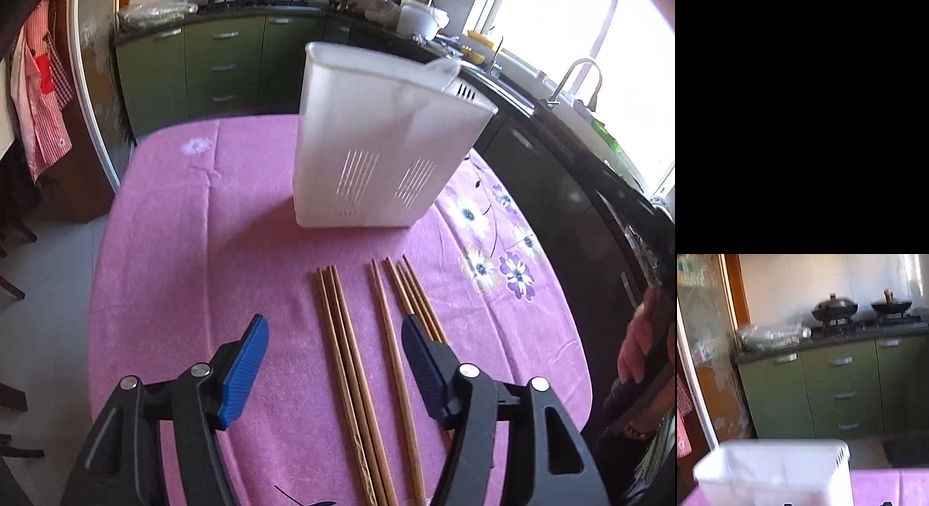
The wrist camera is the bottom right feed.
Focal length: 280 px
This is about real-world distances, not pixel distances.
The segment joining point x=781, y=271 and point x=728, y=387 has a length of 1.06 meters.
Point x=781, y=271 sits 2.11 meters from the camera.
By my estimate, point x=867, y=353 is 1.70 meters from the camera.
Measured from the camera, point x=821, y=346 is 1.71 meters away.
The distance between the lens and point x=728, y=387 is 1.64 meters.
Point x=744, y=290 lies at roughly 2.17 meters from the camera.
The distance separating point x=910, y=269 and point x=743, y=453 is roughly 2.23 meters.
